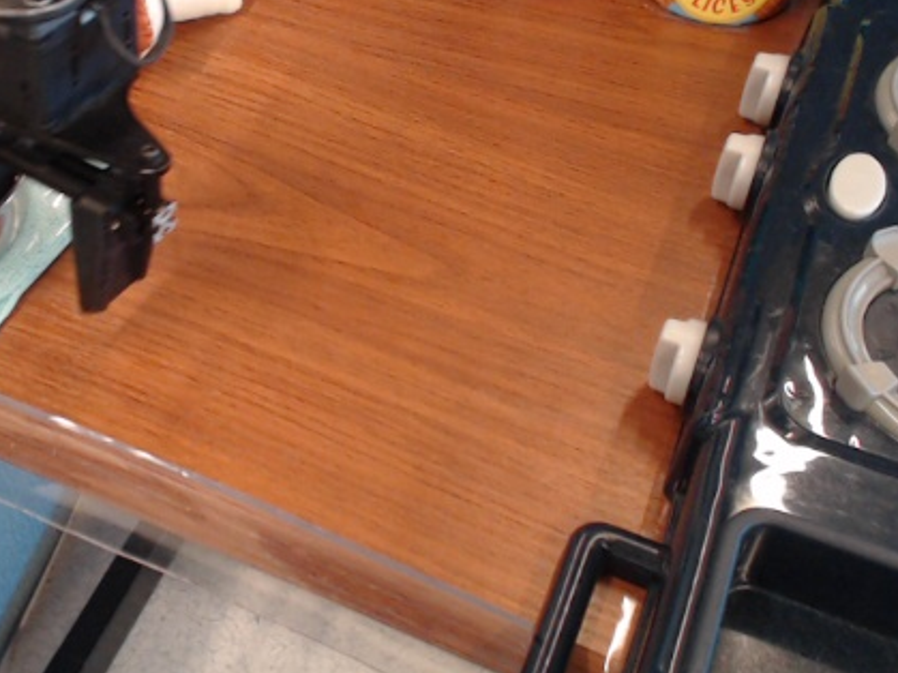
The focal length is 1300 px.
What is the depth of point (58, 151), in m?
0.412
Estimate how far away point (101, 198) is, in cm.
39.1
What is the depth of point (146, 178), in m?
0.387
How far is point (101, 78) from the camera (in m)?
0.404
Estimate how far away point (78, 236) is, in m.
0.402
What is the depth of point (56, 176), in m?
0.409
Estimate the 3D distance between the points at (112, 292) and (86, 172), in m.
0.040
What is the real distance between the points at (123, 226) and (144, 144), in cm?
2.7
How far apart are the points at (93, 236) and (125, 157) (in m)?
0.030
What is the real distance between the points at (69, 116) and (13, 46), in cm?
3.2
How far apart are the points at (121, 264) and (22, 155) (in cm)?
4.7
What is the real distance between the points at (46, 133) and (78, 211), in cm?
2.5
